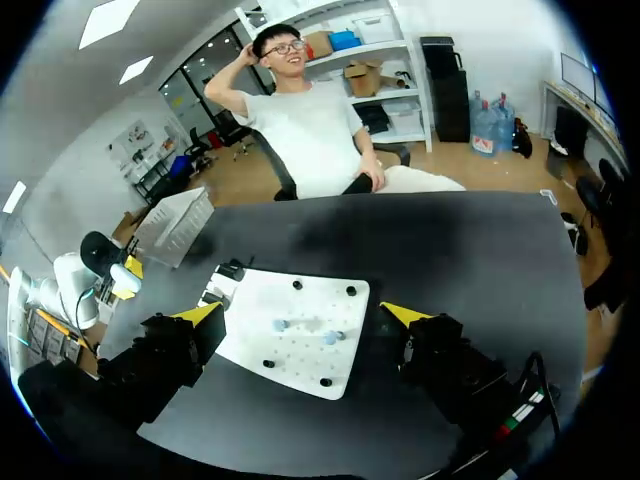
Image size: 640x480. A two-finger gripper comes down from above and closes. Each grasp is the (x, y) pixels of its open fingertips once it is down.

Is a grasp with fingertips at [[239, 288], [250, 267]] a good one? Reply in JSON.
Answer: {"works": false, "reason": "slips"}

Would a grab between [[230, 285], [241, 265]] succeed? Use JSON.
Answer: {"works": true}

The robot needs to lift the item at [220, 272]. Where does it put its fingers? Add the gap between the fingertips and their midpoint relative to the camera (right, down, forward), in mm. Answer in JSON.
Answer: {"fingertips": [[227, 284], [238, 264]], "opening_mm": 42, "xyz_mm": [-136, 74, 362]}

